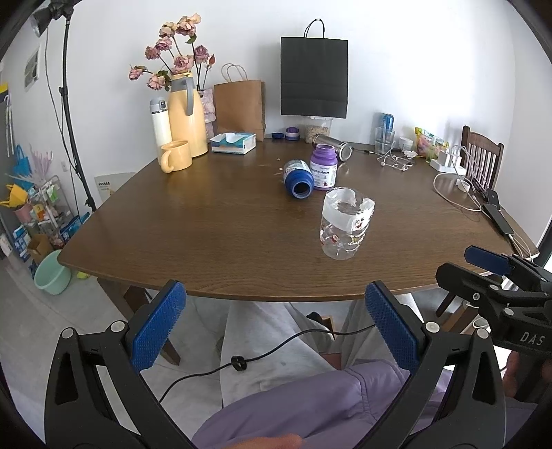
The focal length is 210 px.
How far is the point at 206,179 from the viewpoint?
1.790ft

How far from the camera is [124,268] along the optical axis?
285mm

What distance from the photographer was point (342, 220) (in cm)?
26.3

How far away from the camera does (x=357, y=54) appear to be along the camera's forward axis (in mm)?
662

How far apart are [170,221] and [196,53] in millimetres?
623

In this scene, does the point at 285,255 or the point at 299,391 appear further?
the point at 285,255

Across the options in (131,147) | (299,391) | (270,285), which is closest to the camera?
(299,391)

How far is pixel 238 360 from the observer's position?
0.293m

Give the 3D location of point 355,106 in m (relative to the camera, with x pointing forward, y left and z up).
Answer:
(0.815, -0.368, 0.524)

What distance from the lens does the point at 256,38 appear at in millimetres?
643

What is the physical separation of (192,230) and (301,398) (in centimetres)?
32.2

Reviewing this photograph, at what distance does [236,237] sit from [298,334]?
20.7 centimetres

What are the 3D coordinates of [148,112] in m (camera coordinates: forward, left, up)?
(0.846, 0.648, 0.562)

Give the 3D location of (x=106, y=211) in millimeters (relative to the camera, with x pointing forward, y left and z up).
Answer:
(424, 433, 27)

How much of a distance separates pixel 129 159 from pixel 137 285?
1075mm

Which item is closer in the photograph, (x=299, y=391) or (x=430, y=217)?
(x=299, y=391)

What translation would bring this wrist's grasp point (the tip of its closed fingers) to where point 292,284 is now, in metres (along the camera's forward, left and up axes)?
(0.150, -0.025, -0.051)

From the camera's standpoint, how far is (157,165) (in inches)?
25.76

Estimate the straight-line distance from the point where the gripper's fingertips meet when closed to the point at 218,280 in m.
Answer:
0.177

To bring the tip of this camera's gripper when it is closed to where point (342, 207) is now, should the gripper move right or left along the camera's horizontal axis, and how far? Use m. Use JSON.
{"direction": "right", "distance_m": 0.091}

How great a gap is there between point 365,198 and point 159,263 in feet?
1.095

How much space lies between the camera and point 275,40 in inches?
25.52

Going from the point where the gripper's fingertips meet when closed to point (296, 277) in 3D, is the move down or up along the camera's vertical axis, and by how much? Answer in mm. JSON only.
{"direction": "down", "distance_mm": 44}

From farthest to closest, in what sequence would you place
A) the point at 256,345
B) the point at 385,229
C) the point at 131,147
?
1. the point at 131,147
2. the point at 385,229
3. the point at 256,345

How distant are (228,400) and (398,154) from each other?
1051 mm

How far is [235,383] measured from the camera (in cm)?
26.6

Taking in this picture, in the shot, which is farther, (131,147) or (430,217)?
(131,147)
